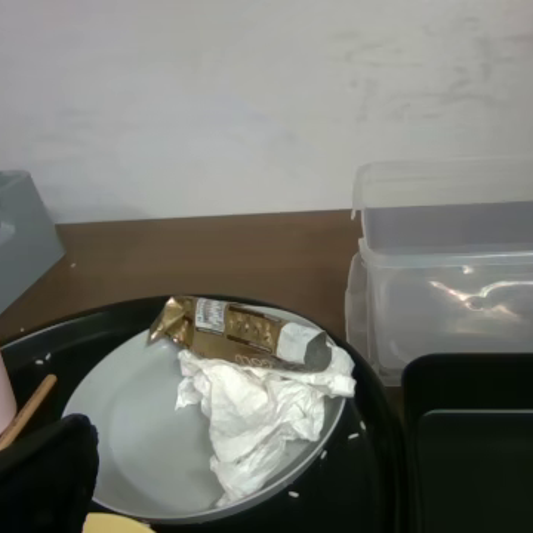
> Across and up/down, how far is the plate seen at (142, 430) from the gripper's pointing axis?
4.8 in to the left, 6.3 in down
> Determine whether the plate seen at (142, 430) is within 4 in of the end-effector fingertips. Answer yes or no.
no
